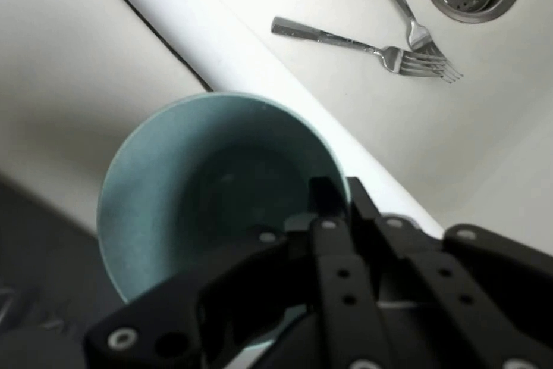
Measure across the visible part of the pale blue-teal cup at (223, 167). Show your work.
Physical size ≈ 8.2 cm
Opposite edges: (98, 226), (311, 127)
Apparent size = √((311 − 98)² + (226 − 127)²) = 235 px
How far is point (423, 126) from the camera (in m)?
0.46
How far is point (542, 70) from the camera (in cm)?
47.0
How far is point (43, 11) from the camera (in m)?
0.28
